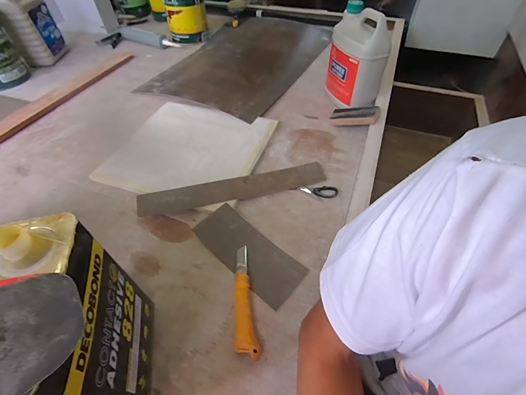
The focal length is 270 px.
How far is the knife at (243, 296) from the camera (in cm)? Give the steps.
Edge pixels: (238, 249), (254, 359)
Physical size across the line of sight ≈ 18.5 cm
Size in pixels = √((254 − 238)² + (359 − 249)²) = 111 px
Distance from the camera = focal length × physical size / size in pixels = 270 × 18.5 / 111 = 45.0 cm
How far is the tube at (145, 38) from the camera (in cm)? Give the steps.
Edge pixels: (117, 30), (180, 46)
Physical size across the line of sight ≈ 27.4 cm
Size in pixels = √((180 − 117)² + (46 − 30)²) = 65 px
Distance from the camera = focal length × physical size / size in pixels = 270 × 27.4 / 65 = 113.8 cm
